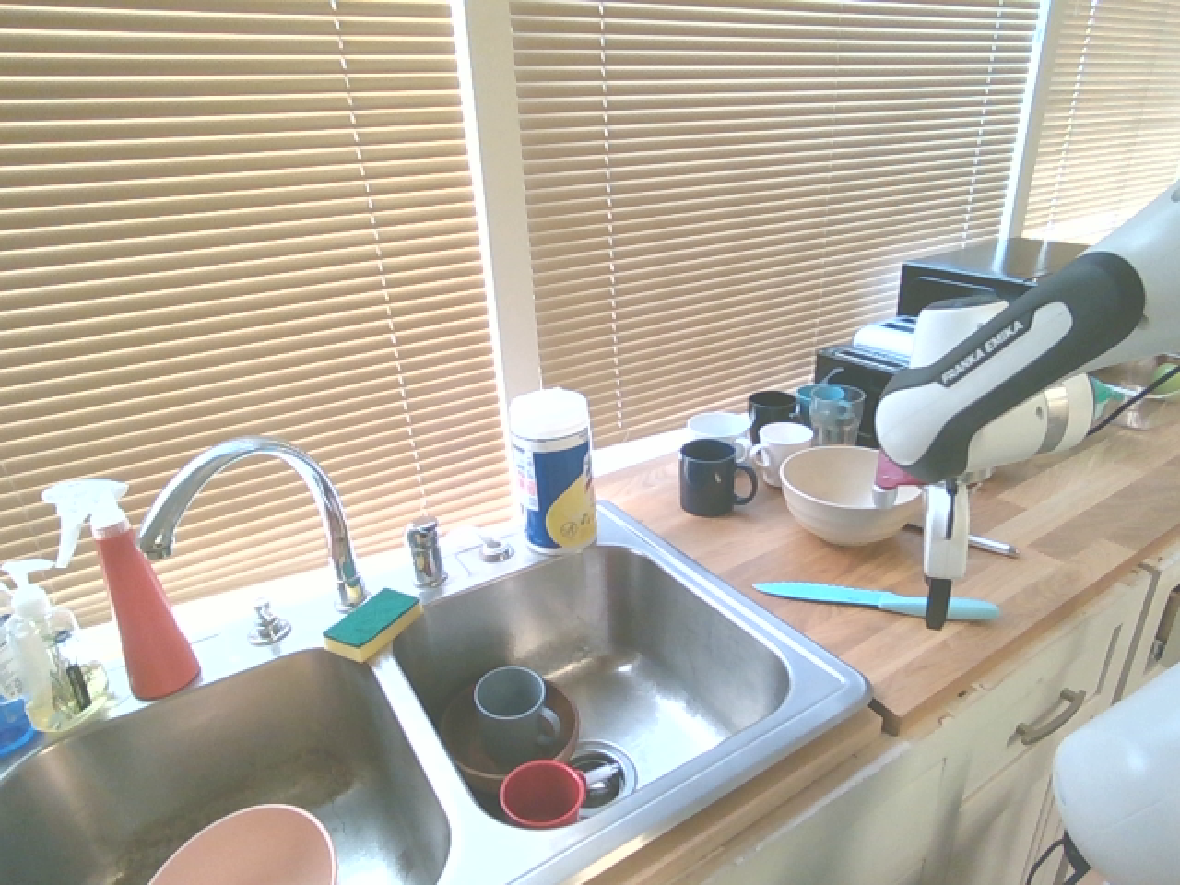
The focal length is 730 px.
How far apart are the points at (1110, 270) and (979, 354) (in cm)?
10.0
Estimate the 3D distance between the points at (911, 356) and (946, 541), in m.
0.18
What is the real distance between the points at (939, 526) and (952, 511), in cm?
2.4
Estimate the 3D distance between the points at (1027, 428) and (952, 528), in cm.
12.7
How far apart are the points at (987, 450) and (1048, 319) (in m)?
0.15
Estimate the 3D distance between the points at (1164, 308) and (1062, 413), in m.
0.18
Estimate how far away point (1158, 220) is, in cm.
42.6
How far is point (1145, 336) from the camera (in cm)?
43.8
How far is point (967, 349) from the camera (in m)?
0.54
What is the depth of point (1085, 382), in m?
0.59
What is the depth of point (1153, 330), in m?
0.43
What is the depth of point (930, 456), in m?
0.59
